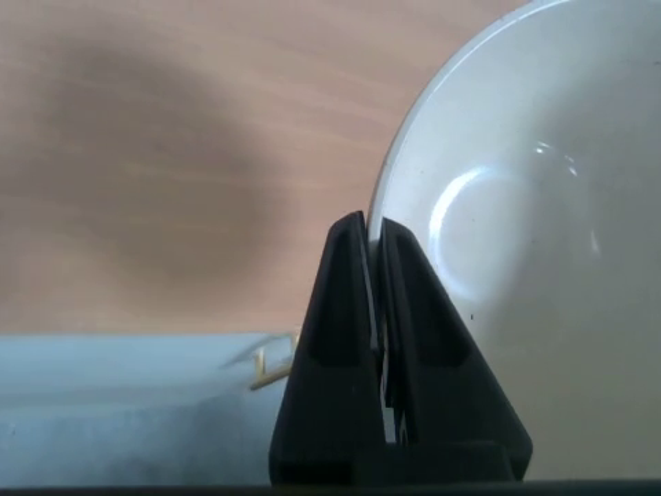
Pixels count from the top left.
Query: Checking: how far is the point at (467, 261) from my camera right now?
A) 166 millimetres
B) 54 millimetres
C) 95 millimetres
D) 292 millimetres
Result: A
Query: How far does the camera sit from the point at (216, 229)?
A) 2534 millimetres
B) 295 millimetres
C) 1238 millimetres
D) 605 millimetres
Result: B
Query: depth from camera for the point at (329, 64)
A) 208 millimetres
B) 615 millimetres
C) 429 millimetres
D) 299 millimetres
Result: C
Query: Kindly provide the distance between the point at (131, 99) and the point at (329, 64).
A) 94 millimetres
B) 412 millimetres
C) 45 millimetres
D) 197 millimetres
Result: D
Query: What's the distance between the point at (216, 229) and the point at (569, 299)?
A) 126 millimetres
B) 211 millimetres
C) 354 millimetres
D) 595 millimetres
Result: B
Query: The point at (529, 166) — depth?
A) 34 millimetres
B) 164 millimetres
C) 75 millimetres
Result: B
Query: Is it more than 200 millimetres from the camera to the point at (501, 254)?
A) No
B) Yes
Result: A
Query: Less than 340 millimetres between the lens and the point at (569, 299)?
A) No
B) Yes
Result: B
